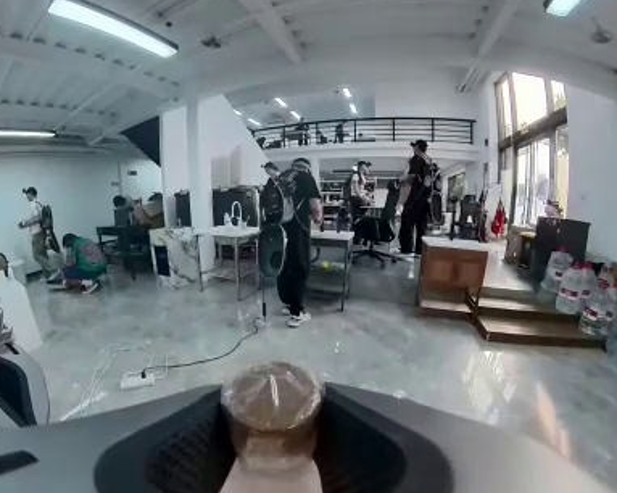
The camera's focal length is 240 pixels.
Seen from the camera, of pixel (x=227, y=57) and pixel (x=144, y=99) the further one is pixel (x=144, y=99).
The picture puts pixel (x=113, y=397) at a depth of 3.7 ft.
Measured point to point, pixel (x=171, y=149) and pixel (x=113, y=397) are 13.1 ft apart.
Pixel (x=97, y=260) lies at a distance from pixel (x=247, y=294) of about 8.2 ft.
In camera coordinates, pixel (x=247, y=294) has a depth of 10.2 ft.
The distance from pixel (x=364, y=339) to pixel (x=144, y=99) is 16.2 ft.
